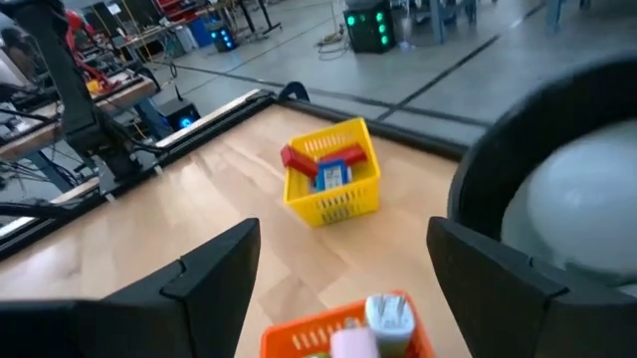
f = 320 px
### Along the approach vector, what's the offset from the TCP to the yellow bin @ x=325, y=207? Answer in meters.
0.242 m

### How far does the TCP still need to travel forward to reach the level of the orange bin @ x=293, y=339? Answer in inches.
3.5 in

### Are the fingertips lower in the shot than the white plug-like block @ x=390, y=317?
Nope

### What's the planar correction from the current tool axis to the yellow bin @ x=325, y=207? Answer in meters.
0.001 m to the left, then 0.108 m down

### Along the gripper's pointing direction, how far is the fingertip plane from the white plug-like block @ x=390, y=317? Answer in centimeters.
6.7 cm

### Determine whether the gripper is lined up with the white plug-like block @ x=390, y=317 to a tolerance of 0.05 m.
Nope

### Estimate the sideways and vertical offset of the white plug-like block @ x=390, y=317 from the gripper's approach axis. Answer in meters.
0.036 m to the right, then 0.102 m down

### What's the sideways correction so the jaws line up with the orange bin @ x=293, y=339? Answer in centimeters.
2.9 cm to the left

